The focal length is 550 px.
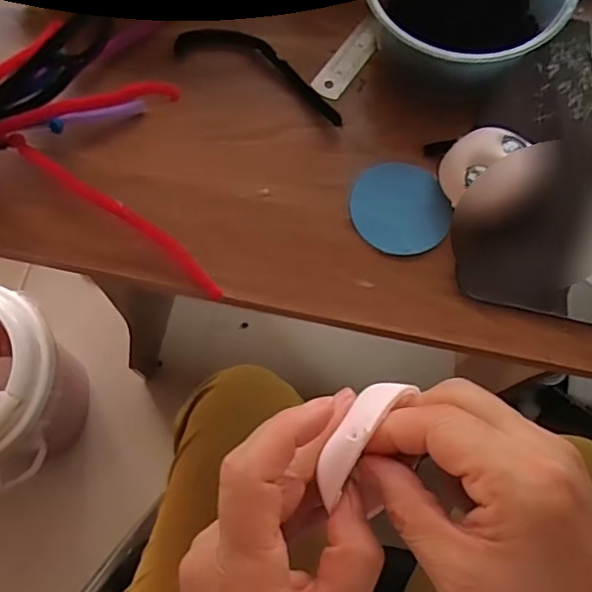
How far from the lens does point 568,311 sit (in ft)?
0.99

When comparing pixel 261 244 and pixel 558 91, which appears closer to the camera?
pixel 261 244

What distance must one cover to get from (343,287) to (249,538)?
154 mm

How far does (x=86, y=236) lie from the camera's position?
30.5 centimetres

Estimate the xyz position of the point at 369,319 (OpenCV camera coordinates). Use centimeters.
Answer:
(4.0, 1.3, 30.0)

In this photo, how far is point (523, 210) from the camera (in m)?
0.31

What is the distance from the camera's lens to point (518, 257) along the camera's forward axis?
312 mm

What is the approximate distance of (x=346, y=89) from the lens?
1.129 ft

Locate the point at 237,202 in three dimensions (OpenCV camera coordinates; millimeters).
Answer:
(-33, -53, 315)

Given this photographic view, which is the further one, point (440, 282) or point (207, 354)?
point (207, 354)

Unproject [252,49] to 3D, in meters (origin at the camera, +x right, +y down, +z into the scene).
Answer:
(-0.027, -0.153, 0.344)

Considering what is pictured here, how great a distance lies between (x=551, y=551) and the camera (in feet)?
0.57

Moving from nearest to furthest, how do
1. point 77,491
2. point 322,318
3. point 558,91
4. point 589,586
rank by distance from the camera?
point 589,586, point 322,318, point 558,91, point 77,491

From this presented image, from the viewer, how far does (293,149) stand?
329mm

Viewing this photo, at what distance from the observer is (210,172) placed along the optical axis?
1.059 feet

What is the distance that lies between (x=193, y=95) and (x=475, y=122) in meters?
0.17

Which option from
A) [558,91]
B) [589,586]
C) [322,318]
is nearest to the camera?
[589,586]

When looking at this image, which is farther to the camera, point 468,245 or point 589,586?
point 468,245

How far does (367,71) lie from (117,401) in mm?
787

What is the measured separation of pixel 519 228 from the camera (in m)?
0.31

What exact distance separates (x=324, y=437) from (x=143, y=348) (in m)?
0.78

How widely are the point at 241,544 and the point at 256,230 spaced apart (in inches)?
6.86

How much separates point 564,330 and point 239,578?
0.22m
